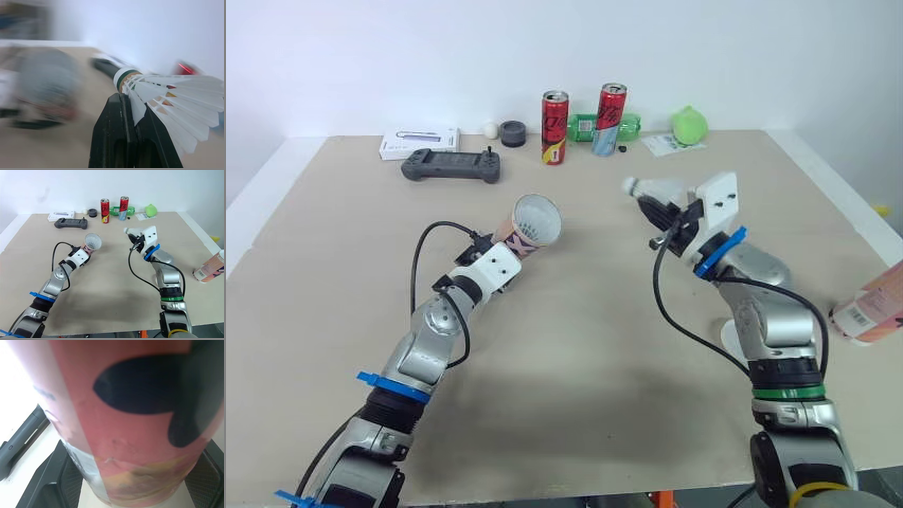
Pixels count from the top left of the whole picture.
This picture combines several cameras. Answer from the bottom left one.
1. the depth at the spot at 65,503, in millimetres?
~62 mm.
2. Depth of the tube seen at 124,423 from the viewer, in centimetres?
~4.8 cm.
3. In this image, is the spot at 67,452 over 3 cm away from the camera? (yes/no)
Yes.
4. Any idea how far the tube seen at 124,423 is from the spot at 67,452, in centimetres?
~3.2 cm.
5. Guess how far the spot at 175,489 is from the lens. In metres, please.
~0.072 m.
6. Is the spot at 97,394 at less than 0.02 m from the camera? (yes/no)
No.
